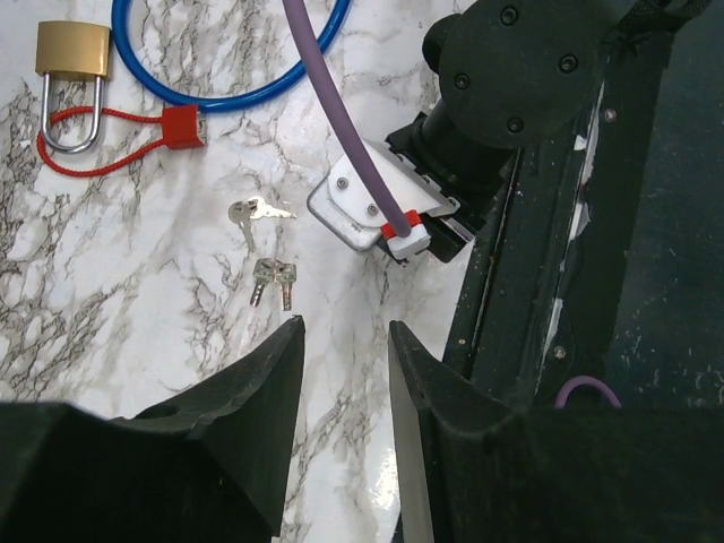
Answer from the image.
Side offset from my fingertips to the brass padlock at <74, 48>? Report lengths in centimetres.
Roughly 24.0 centimeters to the left for the brass padlock at <74, 48>.
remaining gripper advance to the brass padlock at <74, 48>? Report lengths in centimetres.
Roughly 30.5 centimeters ahead of the tips.
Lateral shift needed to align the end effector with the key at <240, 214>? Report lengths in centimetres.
Maybe 10.2 centimeters to the left.
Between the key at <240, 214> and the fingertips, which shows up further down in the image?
In the image, the fingertips appear further down.
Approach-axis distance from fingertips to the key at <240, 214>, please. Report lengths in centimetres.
Looks like 20.9 centimeters.
